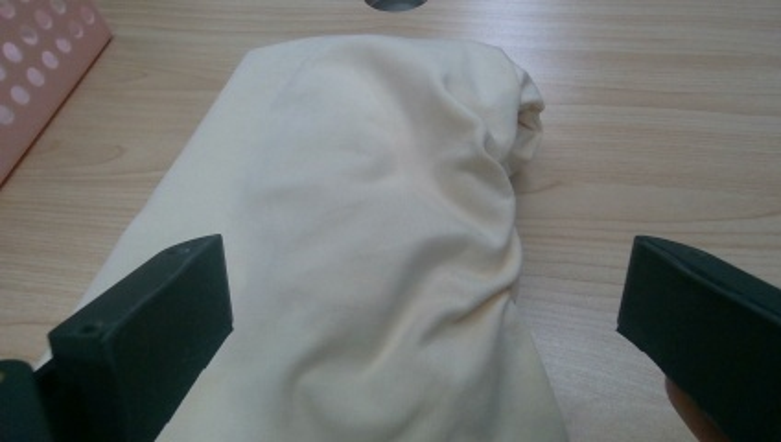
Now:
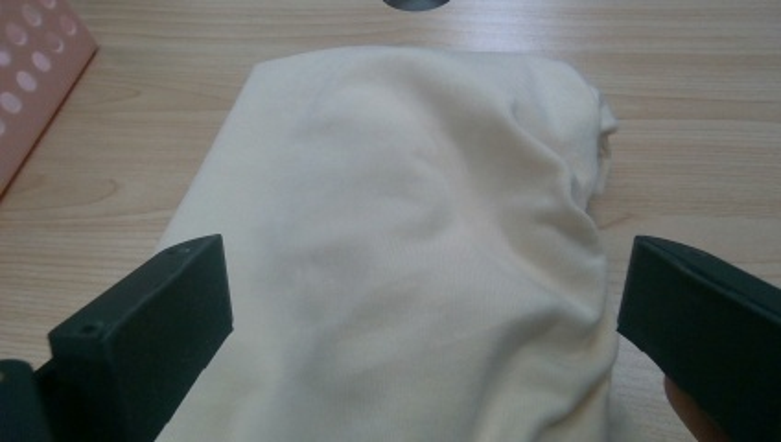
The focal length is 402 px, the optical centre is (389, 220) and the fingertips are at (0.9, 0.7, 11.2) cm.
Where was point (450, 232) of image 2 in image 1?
[389, 177]
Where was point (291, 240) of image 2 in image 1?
[262, 185]
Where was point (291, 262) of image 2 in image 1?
[261, 202]
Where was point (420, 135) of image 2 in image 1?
[374, 103]
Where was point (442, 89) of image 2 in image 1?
[394, 67]
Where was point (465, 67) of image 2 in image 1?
[413, 49]
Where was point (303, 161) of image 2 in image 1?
[278, 125]
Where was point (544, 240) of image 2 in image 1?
[464, 184]
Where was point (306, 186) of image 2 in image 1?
[278, 145]
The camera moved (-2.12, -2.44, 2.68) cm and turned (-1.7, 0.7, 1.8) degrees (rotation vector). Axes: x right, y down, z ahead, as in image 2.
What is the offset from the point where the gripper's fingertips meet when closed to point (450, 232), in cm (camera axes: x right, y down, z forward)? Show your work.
Same point in image 1: (389, 177)
Lens distortion: small
Without the rotation = (389, 177) rotated by (1.7, -0.7, -1.8) degrees = (383, 165)
Shift in x = 383 - 450 = -67 px
Pixels from centre = 383 - 389 = -6 px
Depth = (focal length * move right - pixels from centre * move ahead) / shift = (402 * (-2.12) - (-6) * 2.68) / (-67) = (-852.24 - (-16.08)) / (-67) = -836.16 / (-67) = 12.5 cm
Right of the camera = (x - centre x) * depth / focal length = (450 - 389) * 12.5 / 402 = 1.9 cm
Down from the camera = (y - centre y) * depth / focal length = (232 - 220) * 12.5 / 402 = 0.4 cm
From the fingertips = (right, down, depth) - fingertips = (1.9, 0.4, 12.5) - (0.9, 0.7, 11.2) = (1.0, -0.3, 1.3) cm
Would the fingertips close on that exact spot? maybe
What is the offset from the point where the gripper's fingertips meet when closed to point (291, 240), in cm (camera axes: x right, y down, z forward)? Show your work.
Same point in image 1: (262, 185)
Lens distortion: small
Without the rotation = (262, 185) rotated by (1.7, -0.7, -1.8) degrees = (255, 177)
Shift in y = 177 - 240 = -63 px
Pixels from centre = 177 - 220 = -43 px
Depth = (focal length * move down - pixels from centre * move ahead) / shift = (402 * (-2.44) - (-43) * 2.68) / (-63) = (-980.88 - (-115.24)) / (-63) = -865.64 / (-63) = 13.7 cm
Right of the camera = (x - centre x) * depth / focal length = (291 - 389) * 13.7 / 402 = -3.3 cm
Down from the camera = (y - centre y) * depth / focal length = (240 - 220) * 13.7 / 402 = 0.7 cm
From the fingertips = (right, down, depth) - fingertips = (-3.3, 0.7, 13.7) - (0.9, 0.7, 11.2) = (-4.2, 0.0, 2.5) cm
Would the fingertips close on that exact spot? no
